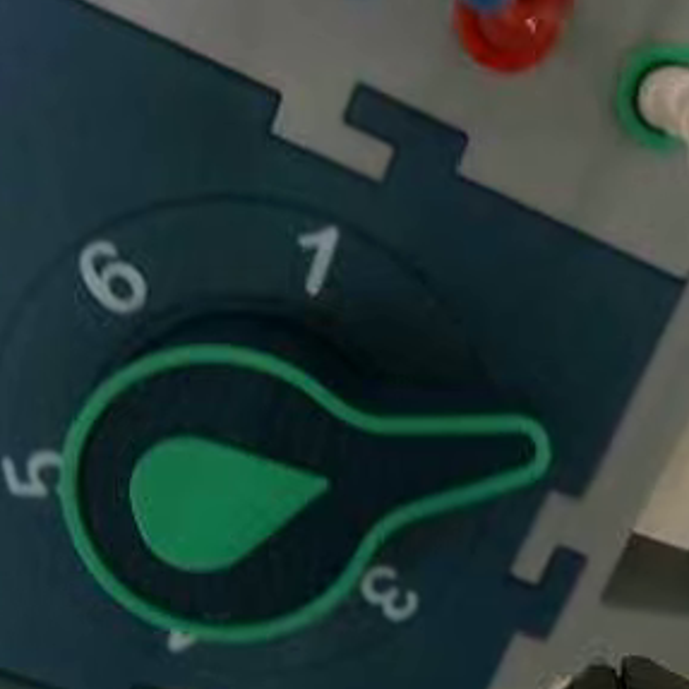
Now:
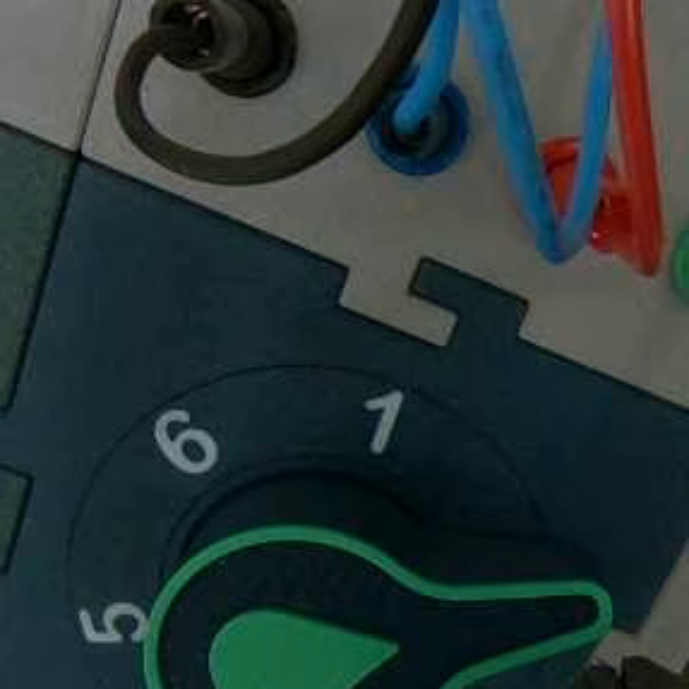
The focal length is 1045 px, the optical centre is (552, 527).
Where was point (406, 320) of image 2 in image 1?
[341, 151]
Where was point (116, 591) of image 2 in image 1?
[40, 438]
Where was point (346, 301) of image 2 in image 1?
[278, 129]
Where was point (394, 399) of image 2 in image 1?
[329, 237]
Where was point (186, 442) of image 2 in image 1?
[112, 278]
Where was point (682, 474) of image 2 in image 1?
[627, 327]
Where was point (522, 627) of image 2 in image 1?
[456, 465]
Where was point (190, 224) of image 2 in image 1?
[116, 40]
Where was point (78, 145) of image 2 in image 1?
out of view
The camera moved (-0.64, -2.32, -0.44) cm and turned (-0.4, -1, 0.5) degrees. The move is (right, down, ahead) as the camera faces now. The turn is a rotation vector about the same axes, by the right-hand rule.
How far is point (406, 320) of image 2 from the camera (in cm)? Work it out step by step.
Same point in image 1: (341, 151)
Lens distortion: small
With the camera's turn undone = (341, 151) rotated by (0.4, 1, -0.5) degrees = (356, 146)
Disparity in y = 146 - 320 = -174 px
Pixels from centre = 146 - 527 = -381 px
Depth = (focal length * move down - pixels from centre * move ahead) / disparity = (1045 * (-2.32) - (-381) * (-0.44)) / (-174) = (-2424.4 - 167.64) / (-174) = -2592.04 / (-174) = 14.9 cm
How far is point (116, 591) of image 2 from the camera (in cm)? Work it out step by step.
Same point in image 1: (40, 438)
Lens distortion: small
With the camera's turn undone = (40, 438) rotated by (0.4, 1, -0.5) degrees = (61, 436)
Disparity in y = 436 - 591 = -155 px
Pixels from centre = 436 - 527 = -91 px
Depth = (focal length * move down - pixels from centre * move ahead) / disparity = (1045 * (-2.32) - (-91) * (-0.44)) / (-155) = (-2424.4 - 40.04) / (-155) = -2464.44 / (-155) = 15.9 cm
